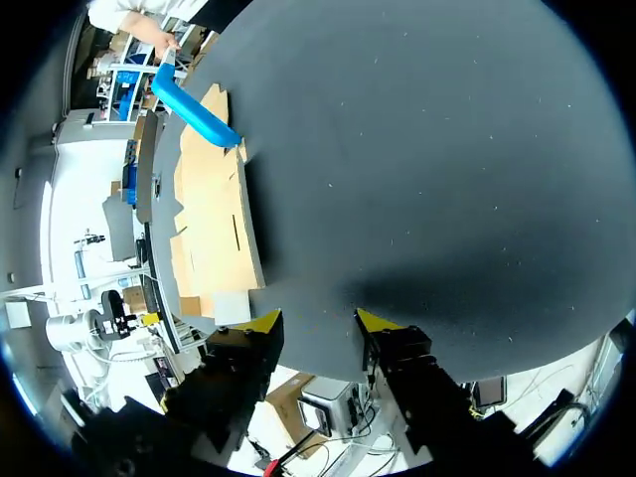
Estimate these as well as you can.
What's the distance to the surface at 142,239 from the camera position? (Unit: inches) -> I'd estimate 43.5 in.
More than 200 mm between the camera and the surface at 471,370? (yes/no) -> no
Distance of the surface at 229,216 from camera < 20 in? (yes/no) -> yes
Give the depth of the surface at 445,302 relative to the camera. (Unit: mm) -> Roughly 109 mm from the viewpoint.
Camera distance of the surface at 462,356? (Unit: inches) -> 4.0 in from the camera.
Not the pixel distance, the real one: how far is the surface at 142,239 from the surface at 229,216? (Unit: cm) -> Estimated: 144.9 cm.
